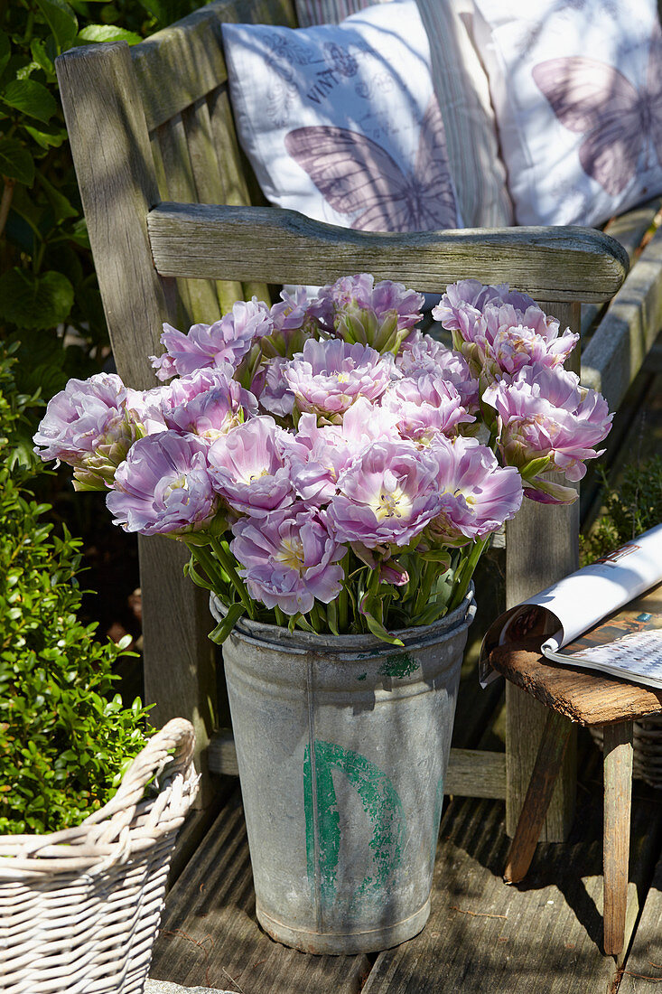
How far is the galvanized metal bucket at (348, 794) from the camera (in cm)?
315.0
